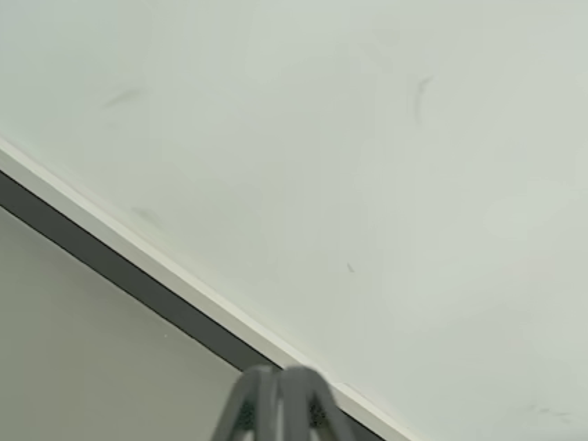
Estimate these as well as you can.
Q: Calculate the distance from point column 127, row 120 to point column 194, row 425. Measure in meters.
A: About 0.317 meters
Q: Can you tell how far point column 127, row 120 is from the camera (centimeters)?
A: About 67.0 centimeters
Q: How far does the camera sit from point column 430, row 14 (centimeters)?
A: About 58.7 centimeters
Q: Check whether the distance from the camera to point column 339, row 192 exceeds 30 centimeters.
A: Yes
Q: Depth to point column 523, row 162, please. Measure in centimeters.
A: About 63.2 centimeters
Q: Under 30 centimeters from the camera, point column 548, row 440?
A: No
